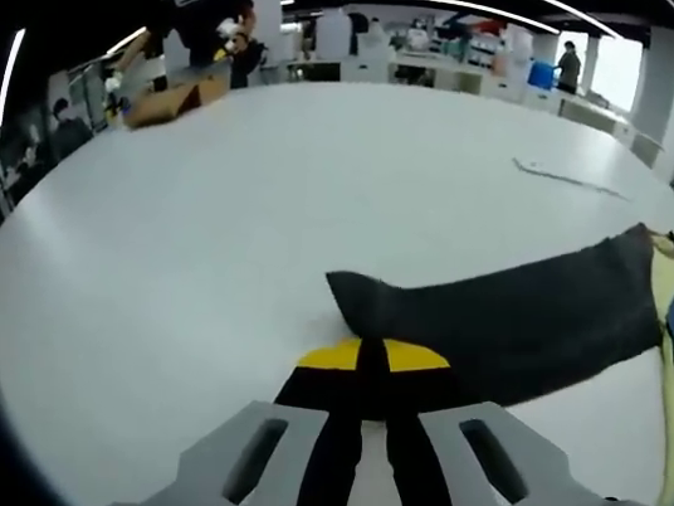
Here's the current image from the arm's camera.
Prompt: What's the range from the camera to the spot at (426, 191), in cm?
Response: Roughly 27.7 centimeters.

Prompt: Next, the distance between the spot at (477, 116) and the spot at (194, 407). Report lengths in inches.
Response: Roughly 27.8 inches.

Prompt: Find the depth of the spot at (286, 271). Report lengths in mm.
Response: Roughly 207 millimeters.

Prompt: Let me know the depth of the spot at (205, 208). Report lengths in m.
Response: Roughly 0.278 meters.

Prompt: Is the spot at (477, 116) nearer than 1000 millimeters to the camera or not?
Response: Yes.

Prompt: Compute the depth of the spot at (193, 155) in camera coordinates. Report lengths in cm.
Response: Roughly 40.2 centimeters.

